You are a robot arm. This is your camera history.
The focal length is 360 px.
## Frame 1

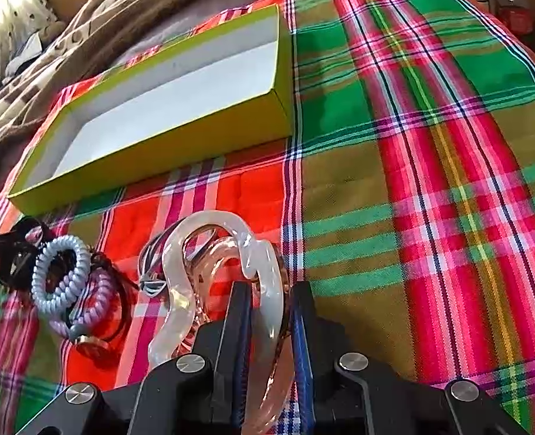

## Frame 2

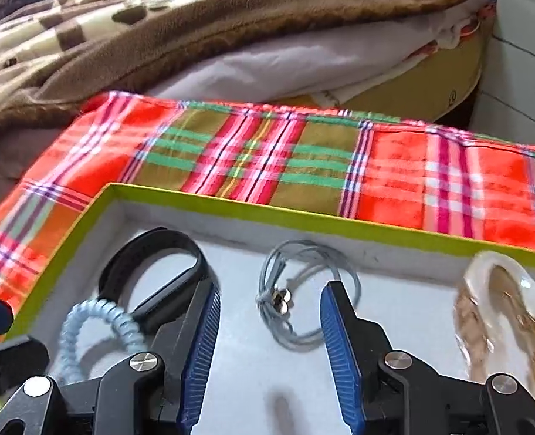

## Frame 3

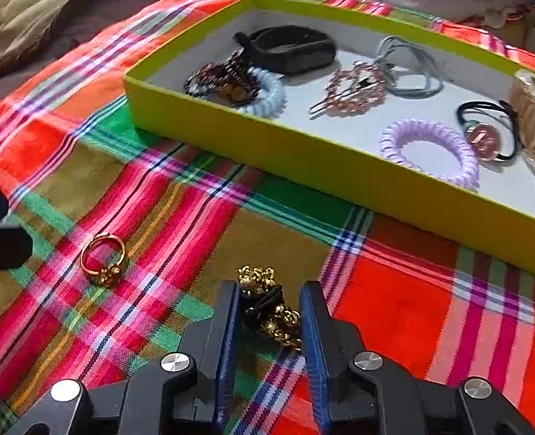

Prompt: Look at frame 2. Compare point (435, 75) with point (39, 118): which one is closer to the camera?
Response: Pretty sure it's point (39, 118).

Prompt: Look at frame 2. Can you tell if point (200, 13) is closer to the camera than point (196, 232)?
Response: No.

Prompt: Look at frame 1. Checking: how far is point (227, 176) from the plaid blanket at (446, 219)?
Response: They're about 127 mm apart.

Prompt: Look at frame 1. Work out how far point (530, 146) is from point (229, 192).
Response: About 164 mm apart.

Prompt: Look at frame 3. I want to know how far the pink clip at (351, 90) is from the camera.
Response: The camera is 198 mm from the pink clip at (351, 90).

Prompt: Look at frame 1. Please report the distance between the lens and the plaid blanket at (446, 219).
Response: Depth: 143 mm.

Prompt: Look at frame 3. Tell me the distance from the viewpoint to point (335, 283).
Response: I'd say 134 mm.

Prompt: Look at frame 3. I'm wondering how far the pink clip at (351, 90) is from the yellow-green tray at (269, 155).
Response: Estimated: 78 mm.

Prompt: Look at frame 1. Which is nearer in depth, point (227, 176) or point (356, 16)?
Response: Should be point (227, 176).

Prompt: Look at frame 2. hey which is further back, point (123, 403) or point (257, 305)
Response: Point (257, 305), it's more distant.

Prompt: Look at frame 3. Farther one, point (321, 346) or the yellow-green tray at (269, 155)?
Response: My answer is the yellow-green tray at (269, 155).

